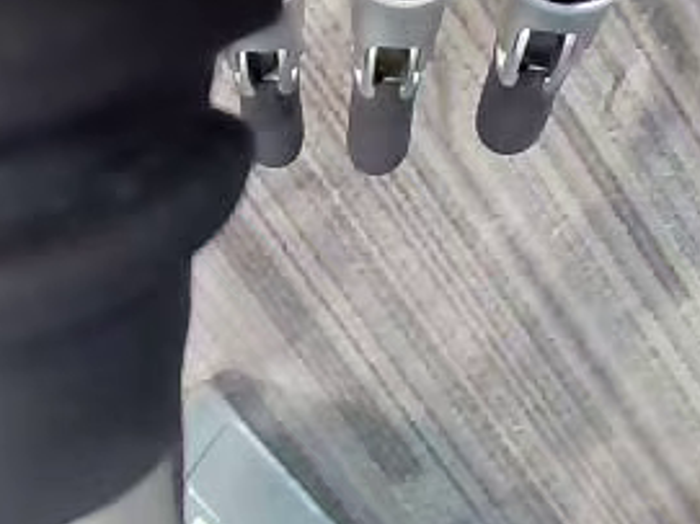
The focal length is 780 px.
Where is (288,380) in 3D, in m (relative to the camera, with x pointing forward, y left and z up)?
(0.550, 0.044, -0.083)

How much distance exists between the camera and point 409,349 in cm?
53.3

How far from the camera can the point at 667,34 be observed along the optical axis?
0.457m

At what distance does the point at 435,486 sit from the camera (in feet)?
1.830

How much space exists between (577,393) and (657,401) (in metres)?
0.052

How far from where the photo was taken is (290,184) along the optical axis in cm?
51.3

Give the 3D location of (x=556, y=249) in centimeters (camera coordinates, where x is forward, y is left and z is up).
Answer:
(50.2, -13.2, 0.9)

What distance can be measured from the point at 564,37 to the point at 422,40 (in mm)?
27

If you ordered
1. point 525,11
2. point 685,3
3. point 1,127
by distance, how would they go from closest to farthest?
point 1,127
point 525,11
point 685,3

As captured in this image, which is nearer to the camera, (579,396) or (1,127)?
(1,127)

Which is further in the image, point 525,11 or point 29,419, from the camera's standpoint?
point 525,11

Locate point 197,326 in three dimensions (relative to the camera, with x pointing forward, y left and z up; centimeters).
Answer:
(54.9, 10.7, -4.5)

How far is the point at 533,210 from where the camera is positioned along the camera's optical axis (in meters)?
0.498

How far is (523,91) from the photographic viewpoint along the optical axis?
6.18 inches

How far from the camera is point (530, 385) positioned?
53.0cm

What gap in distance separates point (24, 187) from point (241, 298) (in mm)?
491

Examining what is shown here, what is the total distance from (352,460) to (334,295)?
124mm

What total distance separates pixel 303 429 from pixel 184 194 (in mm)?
517

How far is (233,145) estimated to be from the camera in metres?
0.062

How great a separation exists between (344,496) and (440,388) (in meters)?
0.111

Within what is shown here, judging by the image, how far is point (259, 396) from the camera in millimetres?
557

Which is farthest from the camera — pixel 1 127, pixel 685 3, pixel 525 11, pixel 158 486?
pixel 685 3
